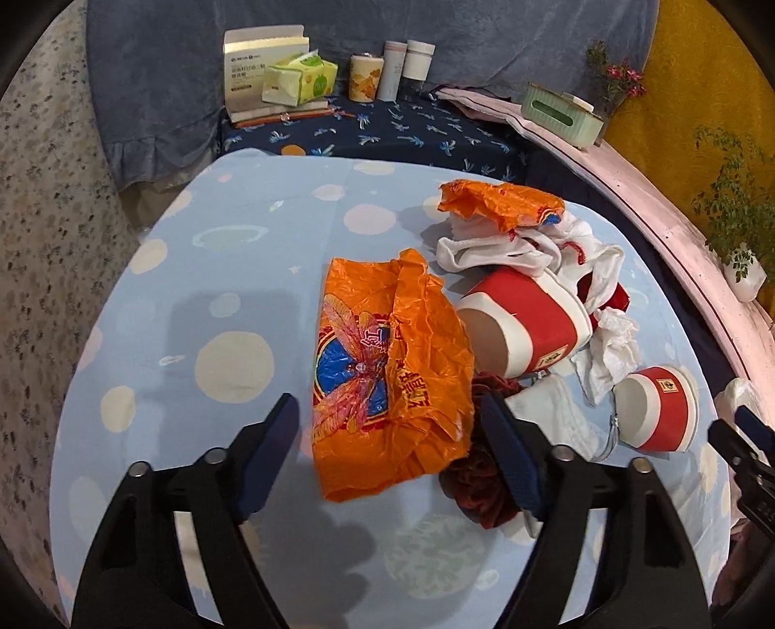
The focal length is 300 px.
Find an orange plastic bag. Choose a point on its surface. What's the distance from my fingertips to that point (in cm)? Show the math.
Where the fingertips would meet: at (388, 392), depth ≈ 13.1 cm
Orange plastic bag: at (387, 366), depth ≈ 15.0 cm
Ahead = object depth - fingertip depth = 15.0 - 13.1 = 1.9 cm
Right of the fingertips ≈ 0.0 cm
Down from the fingertips ≈ -0.8 cm
Straight-line distance = √(ahead² + right² + down²) = √(1.9² + 0.0² + (-0.8)²) = 2.1 cm
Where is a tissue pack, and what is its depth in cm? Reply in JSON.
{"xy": [301, 76], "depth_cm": 40.2}
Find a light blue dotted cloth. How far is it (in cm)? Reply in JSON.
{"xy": [194, 290], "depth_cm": 19.2}
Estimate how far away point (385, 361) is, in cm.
16.8
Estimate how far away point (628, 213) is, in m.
0.411
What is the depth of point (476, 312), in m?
0.159
